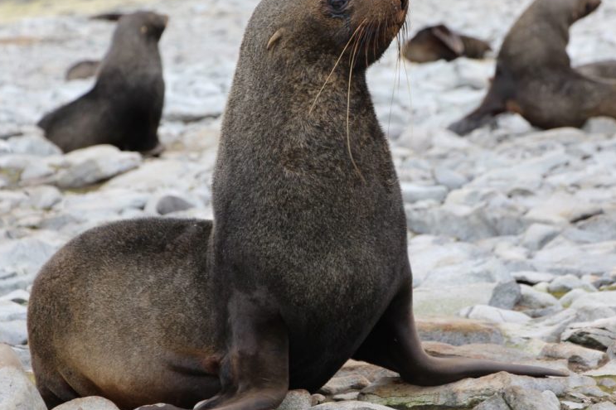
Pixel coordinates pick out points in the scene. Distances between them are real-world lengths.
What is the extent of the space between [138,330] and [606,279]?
291 centimetres

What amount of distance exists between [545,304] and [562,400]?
2.49 metres

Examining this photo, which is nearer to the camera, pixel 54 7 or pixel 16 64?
pixel 16 64

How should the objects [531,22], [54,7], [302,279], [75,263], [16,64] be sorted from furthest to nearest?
[54,7]
[16,64]
[531,22]
[75,263]
[302,279]

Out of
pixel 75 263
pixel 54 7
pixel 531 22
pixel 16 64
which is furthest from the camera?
pixel 54 7

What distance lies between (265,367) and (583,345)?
1.61 meters

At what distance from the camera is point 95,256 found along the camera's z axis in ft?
26.9

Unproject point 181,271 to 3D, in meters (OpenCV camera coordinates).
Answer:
(-0.43, 0.23, 7.71)

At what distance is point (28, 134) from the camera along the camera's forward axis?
1974cm

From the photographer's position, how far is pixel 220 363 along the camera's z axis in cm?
730

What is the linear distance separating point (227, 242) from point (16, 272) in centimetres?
416

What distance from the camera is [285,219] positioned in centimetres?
705

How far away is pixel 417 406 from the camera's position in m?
7.28

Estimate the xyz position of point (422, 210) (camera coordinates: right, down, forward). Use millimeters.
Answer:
(643, 33, 12599)

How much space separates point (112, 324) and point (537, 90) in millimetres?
11426

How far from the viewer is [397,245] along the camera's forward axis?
286 inches

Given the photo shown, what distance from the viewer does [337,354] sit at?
7225mm

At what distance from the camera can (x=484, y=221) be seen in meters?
12.3

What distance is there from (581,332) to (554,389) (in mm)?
1050

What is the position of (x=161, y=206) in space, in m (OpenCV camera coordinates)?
(-0.93, 0.01, 14.26)

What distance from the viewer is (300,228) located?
7.01m

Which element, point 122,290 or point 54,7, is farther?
point 54,7

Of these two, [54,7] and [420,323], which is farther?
[54,7]
